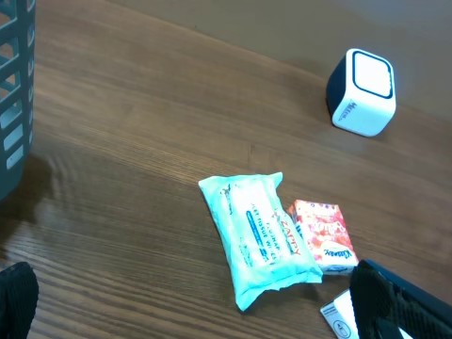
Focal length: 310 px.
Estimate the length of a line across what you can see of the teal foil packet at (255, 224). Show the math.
Actual size ≈ 11.0 cm
Edge pixels: (238, 176), (279, 288)
Size in the image = √((279 - 238)² + (288 - 176)²) = 119 px
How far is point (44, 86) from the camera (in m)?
0.38
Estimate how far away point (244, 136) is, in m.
0.42
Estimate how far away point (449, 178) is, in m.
0.50
